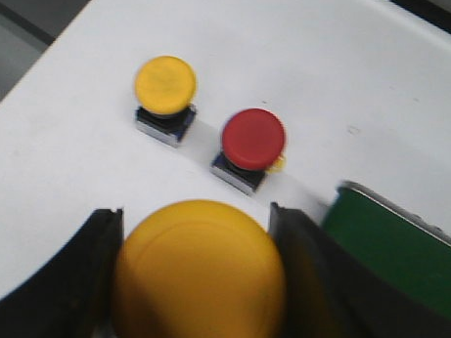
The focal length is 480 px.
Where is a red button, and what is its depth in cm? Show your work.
Position in the image: (253, 135)
Edge pixels: (222, 139), (285, 139)
Apparent size = 285 - 222 = 63 px
True size ≈ 3.6 cm
Distance = focal length * true size / apparent size = 480 * 3.6 / 63 = 27.4 cm
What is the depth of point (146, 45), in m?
0.378
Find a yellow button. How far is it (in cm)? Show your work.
Position in the image: (166, 79)
Edge pixels: (135, 85), (196, 85)
Apparent size = 196 - 135 = 61 px
True size ≈ 3.6 cm
Distance = focal length * true size / apparent size = 480 * 3.6 / 61 = 28.3 cm
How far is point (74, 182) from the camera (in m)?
0.341
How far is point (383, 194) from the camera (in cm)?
34.6
